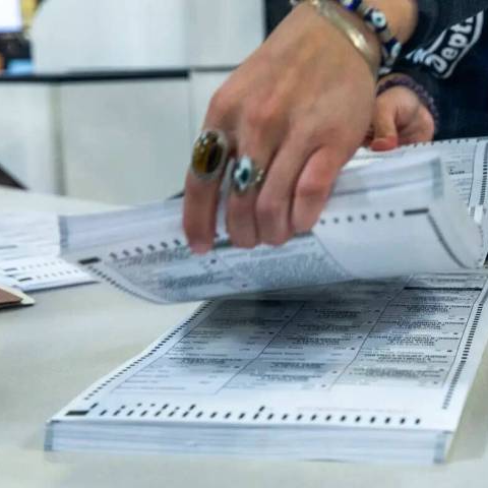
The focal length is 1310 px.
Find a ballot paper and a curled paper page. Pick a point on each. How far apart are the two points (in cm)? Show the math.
Ballot paper: at (302, 375), depth: about 70.9 cm
Curled paper page: at (338, 247), depth: about 71.1 cm
Gap across the image: about 7.2 cm
Depth gap = 71.1 - 70.9 = 0.2 cm
Total distance = sqrt(gap across the image^2 + depth gap^2) = sqrt(7.2^2 + 0.2^2) = 7.2 cm
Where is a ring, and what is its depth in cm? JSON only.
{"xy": [209, 155], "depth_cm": 71.8}
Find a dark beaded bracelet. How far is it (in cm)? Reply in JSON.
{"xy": [417, 92], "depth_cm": 114.7}
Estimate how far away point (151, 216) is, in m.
0.719
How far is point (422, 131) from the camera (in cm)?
113.4
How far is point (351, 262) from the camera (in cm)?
72.5
